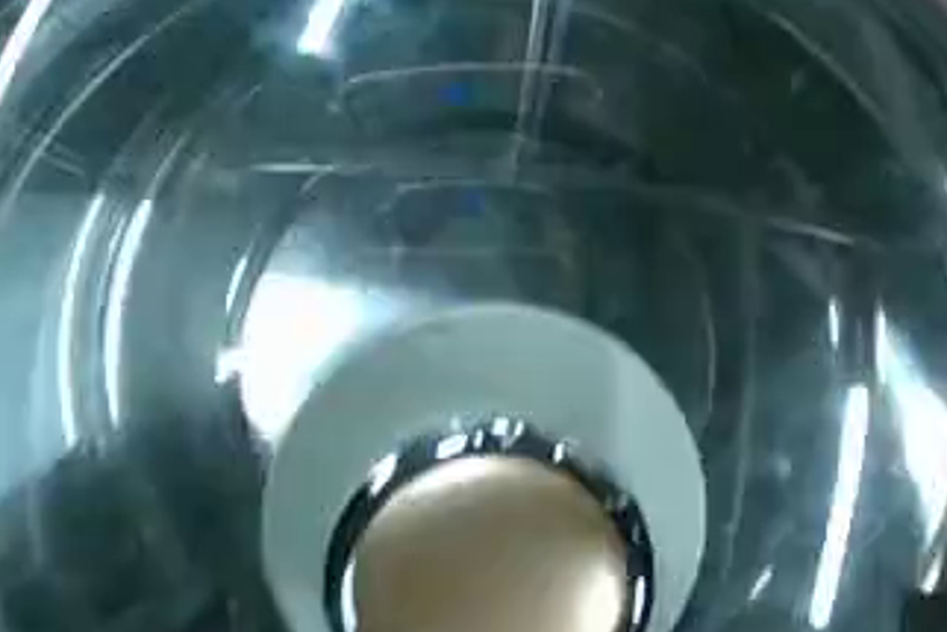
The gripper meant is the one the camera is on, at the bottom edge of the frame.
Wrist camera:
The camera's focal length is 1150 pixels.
In the tool frame, what is the left/right and up/down move toward the lid knob at pixel (x=489, y=571), in centimetres?
left by 1.1 / up by 0.5
So how far away from us is the lid knob at pixel (x=489, y=571) in this picture, in centimetres? Leave out the unit.
15.6
